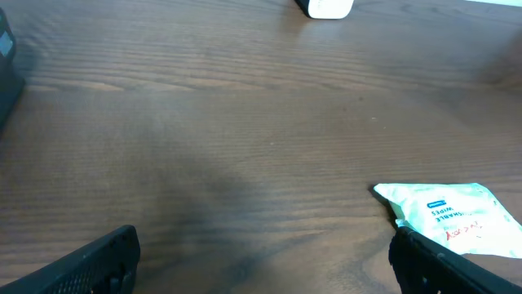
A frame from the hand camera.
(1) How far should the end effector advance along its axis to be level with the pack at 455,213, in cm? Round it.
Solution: ~11 cm
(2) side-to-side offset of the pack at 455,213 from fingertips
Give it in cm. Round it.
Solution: right by 17 cm
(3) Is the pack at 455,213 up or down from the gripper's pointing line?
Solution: down
